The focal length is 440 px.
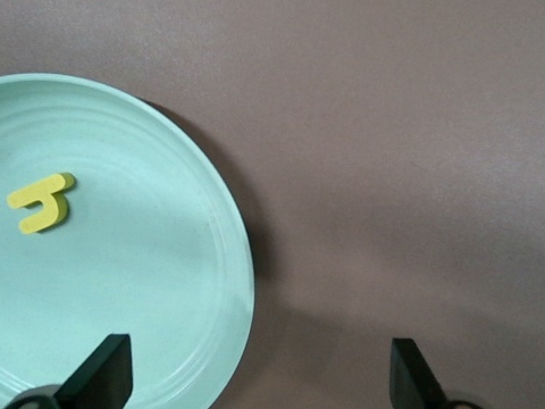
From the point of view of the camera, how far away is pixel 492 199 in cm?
22.5

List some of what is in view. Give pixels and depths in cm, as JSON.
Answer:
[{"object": "pale mint-green ridged plastic plate", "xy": [195, 255], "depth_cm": 23.6}]

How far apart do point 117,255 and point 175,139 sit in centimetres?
7.5

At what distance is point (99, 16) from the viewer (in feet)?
0.738

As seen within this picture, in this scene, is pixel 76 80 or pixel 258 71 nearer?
pixel 76 80

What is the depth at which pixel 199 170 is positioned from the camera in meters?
0.217

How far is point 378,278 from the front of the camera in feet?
0.776

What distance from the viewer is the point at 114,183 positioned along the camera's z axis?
0.766ft

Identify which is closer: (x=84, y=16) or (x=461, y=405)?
(x=461, y=405)

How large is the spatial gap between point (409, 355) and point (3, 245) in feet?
0.720

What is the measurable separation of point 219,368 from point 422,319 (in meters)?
0.112

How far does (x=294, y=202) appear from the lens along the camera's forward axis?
23.3 cm

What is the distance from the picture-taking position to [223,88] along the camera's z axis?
22.6 centimetres

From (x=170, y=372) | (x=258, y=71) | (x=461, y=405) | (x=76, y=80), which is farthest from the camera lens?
(x=170, y=372)

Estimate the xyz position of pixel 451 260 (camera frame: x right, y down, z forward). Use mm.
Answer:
(96, 30, 232)

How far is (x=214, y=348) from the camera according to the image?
23.4cm

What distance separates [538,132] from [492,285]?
8.4cm

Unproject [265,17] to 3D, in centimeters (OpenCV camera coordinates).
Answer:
(-0.4, -9.4, 21.9)
